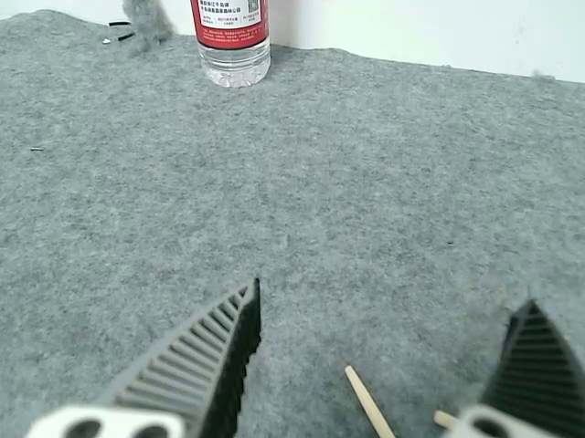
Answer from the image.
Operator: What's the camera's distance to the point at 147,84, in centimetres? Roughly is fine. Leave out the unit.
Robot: 37
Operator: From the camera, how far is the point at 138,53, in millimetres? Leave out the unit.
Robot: 403
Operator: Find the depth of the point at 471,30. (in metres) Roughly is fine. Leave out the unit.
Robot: 0.36
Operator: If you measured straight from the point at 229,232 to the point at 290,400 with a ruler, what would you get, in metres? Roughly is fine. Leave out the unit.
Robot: 0.10
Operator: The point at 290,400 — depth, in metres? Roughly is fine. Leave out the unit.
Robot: 0.19
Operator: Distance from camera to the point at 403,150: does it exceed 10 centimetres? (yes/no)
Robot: yes
